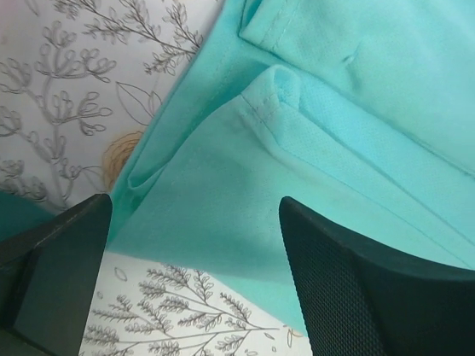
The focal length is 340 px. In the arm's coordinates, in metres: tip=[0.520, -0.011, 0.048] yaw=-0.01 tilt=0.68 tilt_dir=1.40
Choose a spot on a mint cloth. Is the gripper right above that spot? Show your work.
Mint cloth: at (267, 120)
Spot straight below the gripper: (188, 191)
Offset right in the image ≈ 0.038 m
Offset up in the image ≈ 0.035 m
Image right, in the arm's axes = (cos(yaw), sin(yaw)) = (cos(-0.01), sin(-0.01)) = (1.000, -0.010)
Image up, in the arm's axes = (-sin(yaw), cos(yaw)) = (0.010, 1.000)
Move = offset right × image right + offset up × image up = 0.038 × (1.000, -0.010) + 0.035 × (0.010, 1.000) = (0.038, 0.035) m
New position = tip + move = (0.520, -0.011) + (0.038, 0.035) = (0.558, 0.024) m
Distance to move = √(0.038² + 0.035²) = 0.052 m
Lined up (within 0.02 m)? 0.052 ≥ 0.02, so no
